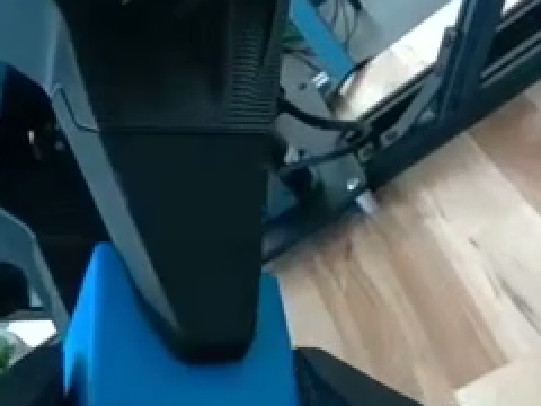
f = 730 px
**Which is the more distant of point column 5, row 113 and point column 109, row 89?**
point column 5, row 113

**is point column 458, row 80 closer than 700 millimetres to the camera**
yes

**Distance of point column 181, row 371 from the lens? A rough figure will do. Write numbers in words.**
ninety-four millimetres

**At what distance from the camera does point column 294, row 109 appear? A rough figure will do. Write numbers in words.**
five hundred ninety-three millimetres

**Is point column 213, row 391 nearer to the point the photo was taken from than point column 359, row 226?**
yes

